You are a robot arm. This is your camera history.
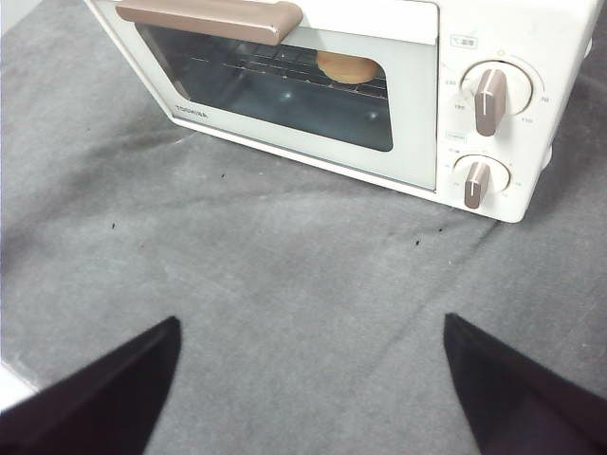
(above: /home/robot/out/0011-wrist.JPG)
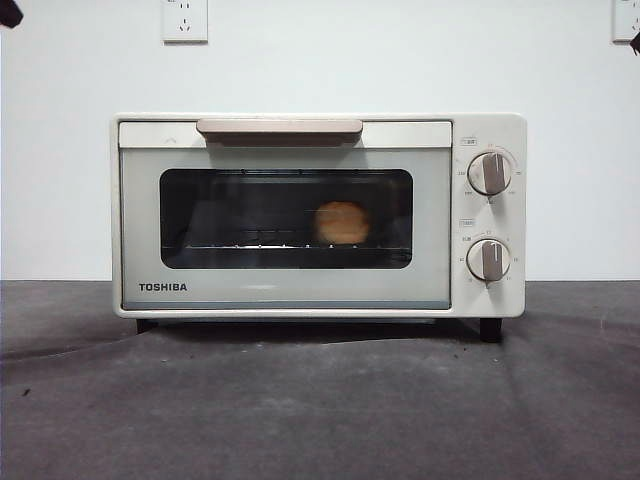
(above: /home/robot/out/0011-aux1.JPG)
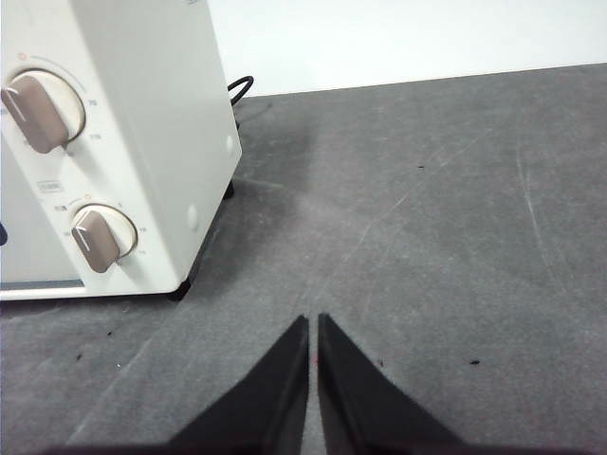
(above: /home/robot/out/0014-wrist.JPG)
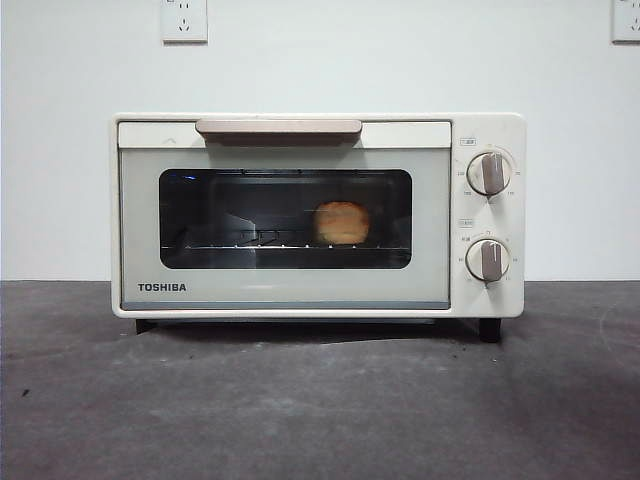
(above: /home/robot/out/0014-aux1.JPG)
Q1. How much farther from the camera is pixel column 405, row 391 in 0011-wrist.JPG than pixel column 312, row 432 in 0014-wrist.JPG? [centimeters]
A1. 8.9 cm

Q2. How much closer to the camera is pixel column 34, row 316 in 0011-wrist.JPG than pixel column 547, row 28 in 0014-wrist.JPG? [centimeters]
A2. 19.3 cm

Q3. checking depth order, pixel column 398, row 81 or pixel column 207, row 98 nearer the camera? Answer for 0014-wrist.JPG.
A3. pixel column 207, row 98

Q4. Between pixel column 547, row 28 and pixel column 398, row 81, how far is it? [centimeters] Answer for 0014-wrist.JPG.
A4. 21.5 cm

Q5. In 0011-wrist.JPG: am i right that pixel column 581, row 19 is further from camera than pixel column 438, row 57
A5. no

